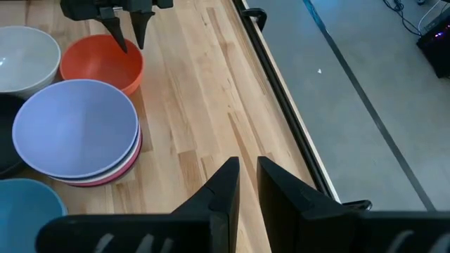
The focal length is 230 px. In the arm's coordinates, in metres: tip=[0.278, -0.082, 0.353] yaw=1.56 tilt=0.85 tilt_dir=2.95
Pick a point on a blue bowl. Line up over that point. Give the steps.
Blue bowl: at (31, 206)
Where the gripper would land: (198, 223)
Offset right in the image: about -0.269 m
Offset up in the image: about 0.019 m
Image right, in the arm's axes = (cos(yaw), sin(yaw)) = (cos(1.56), sin(1.56)) = (0.011, 1.000)
Image up, in the arm's axes = (-sin(yaw), cos(yaw)) = (-1.000, 0.011)
Move = offset right * image right + offset up * image up = -0.269 * (0.011, 1.000) + 0.019 * (-1.000, 0.011) = (-0.022, -0.269) m
New position = tip + move = (0.278, -0.082) + (-0.022, -0.269) = (0.256, -0.351) m
Length of the move = sqrt((-0.022)^2 + (-0.269)^2) = 0.270 m
Lined up to begin with (within 0.02 m)? 0.270 >= 0.02, so no
